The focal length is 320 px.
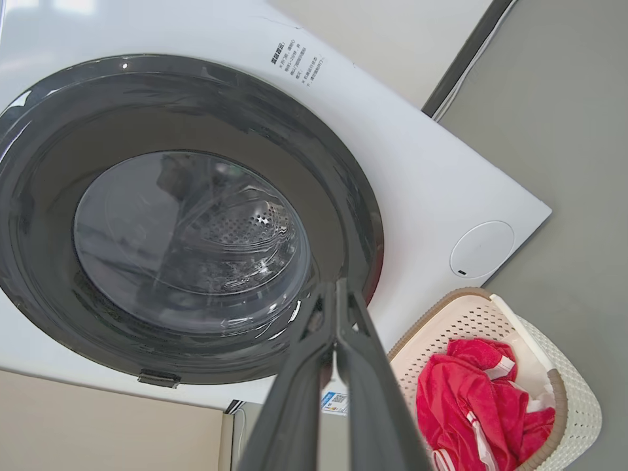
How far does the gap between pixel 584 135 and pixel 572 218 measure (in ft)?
0.47

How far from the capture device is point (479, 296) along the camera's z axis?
416 millimetres

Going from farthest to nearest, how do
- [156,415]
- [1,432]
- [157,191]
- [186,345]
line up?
[156,415] > [1,432] > [186,345] > [157,191]

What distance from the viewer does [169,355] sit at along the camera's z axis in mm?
518

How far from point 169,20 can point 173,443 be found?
4.409 ft

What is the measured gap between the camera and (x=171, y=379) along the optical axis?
20.59 inches

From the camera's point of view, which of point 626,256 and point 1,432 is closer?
point 626,256

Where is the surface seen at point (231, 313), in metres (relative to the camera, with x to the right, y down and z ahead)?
(-0.134, 0.128, 0.534)

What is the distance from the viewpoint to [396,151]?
15.40 inches

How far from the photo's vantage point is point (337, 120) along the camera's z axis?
36.6 cm

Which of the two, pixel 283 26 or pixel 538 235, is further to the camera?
pixel 538 235

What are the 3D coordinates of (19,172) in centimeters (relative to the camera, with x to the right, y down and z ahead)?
(-29.9, -6.4, 33.3)

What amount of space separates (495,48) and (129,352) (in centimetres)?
99.6

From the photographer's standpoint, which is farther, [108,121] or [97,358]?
[97,358]

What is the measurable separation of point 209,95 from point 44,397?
4.051 feet

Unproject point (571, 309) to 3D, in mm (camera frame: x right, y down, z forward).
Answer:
(357, 102, 423)

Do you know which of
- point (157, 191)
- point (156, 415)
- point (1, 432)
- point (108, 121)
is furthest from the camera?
point (156, 415)

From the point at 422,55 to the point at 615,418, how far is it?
760 mm

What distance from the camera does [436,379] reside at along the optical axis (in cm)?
47.7

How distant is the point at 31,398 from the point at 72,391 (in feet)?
0.35

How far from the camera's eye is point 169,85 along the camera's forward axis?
296mm

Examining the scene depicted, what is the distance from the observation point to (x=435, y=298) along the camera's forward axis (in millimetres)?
537

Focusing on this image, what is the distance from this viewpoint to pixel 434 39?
731 millimetres
